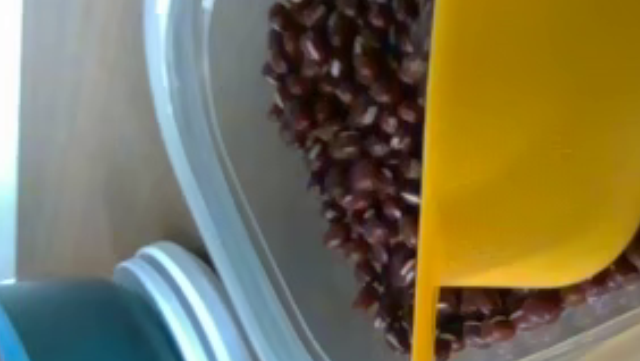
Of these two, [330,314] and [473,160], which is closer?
[473,160]

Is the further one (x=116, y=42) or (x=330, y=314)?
(x=116, y=42)

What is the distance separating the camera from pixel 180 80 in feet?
0.593

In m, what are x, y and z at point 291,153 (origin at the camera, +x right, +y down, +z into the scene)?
(-0.006, -0.007, 0.188)

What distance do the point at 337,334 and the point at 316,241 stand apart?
24mm

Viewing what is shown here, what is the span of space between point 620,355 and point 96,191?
56.3cm

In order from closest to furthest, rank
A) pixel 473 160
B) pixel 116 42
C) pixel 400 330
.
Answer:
pixel 473 160 < pixel 400 330 < pixel 116 42

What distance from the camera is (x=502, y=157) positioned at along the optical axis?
3.62 inches

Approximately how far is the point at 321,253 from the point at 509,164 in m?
0.093

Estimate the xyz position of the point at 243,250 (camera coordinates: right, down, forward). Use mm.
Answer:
(-17, 17, 179)

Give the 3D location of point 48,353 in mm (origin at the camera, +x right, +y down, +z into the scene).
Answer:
(-120, 78, 346)

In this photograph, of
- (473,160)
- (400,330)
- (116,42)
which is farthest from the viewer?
(116,42)

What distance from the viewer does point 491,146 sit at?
91 mm

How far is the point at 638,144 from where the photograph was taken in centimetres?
9.4

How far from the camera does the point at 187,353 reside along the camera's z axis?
37.7 centimetres

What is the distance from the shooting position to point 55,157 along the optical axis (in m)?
0.700

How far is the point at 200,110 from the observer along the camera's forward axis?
0.185 meters

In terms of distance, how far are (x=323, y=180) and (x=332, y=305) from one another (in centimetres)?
3.0

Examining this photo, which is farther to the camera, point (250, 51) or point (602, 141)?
point (250, 51)

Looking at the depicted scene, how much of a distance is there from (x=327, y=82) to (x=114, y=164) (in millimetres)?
392

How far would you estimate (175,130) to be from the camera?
184 millimetres

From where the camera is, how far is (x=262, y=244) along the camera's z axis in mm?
180
